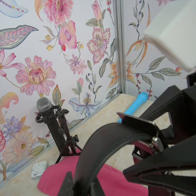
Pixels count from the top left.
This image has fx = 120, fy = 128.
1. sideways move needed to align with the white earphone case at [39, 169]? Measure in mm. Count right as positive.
-153
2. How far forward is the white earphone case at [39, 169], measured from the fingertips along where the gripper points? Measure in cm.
25.4
